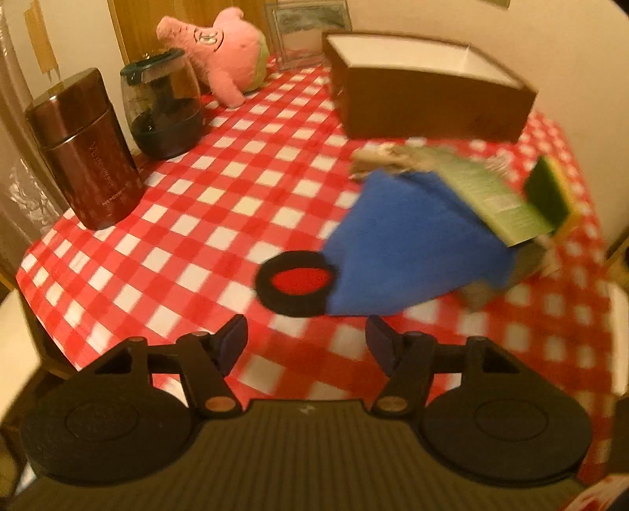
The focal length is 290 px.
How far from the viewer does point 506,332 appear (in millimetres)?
229

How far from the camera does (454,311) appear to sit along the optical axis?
247 millimetres

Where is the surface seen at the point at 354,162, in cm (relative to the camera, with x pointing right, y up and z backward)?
(5.3, 9.8, -31.9)

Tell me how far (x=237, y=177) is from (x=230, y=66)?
24.4 cm

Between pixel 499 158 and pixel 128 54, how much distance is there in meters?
0.610

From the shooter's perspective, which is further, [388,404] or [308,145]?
[308,145]

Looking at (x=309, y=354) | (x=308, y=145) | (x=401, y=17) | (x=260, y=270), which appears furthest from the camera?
(x=401, y=17)

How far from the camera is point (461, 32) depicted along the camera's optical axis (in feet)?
1.583

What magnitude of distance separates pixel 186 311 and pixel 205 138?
30.2cm

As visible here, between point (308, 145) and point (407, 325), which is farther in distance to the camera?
point (308, 145)

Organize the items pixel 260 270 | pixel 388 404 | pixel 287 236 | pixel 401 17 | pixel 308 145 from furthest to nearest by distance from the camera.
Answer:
pixel 401 17, pixel 308 145, pixel 287 236, pixel 260 270, pixel 388 404

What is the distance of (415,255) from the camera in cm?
22.8

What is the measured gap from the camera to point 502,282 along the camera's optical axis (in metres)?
0.230

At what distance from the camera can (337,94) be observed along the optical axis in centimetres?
41.6

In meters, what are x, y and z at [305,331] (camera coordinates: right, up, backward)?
(-0.001, -0.070, -0.245)

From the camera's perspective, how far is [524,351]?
0.214 metres

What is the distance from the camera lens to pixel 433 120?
1.263 feet

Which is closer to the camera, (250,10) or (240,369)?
(240,369)

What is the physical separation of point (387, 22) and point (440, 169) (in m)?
0.546

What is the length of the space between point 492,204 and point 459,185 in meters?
0.042

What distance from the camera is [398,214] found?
239mm

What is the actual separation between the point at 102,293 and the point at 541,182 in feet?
1.839

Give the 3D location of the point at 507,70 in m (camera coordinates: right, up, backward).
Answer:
(0.380, 0.339, -0.380)
